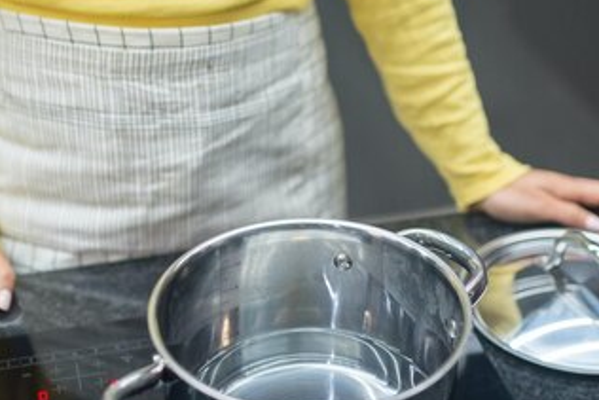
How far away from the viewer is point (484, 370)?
0.66 metres

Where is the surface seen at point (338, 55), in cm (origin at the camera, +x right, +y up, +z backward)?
(6, 24, -177)

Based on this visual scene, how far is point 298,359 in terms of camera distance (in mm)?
627

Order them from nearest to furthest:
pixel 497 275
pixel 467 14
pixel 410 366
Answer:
pixel 410 366, pixel 497 275, pixel 467 14

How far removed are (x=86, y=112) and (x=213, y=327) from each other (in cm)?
27

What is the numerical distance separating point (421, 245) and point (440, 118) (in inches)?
11.0

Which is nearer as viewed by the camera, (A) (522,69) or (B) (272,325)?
(B) (272,325)

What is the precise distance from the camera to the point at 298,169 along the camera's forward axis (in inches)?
35.8

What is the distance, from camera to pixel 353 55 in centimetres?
178

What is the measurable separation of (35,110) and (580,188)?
428 millimetres

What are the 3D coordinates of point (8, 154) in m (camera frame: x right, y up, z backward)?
(-0.23, 0.04, -0.86)

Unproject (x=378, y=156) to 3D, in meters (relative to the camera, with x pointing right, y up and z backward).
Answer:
(0.14, 0.08, -1.92)

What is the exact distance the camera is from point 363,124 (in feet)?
6.12

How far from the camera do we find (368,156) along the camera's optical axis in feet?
6.27

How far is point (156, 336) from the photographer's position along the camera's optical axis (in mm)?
511

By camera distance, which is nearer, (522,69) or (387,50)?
(387,50)

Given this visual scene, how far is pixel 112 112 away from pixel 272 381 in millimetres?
294

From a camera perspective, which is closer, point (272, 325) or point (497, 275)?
point (272, 325)

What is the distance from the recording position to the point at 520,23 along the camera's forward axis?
72.7 inches

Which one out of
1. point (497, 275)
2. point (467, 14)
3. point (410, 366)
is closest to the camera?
point (410, 366)

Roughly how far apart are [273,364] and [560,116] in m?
1.46

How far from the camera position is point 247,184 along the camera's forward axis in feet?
2.88

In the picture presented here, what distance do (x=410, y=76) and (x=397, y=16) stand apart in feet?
0.16
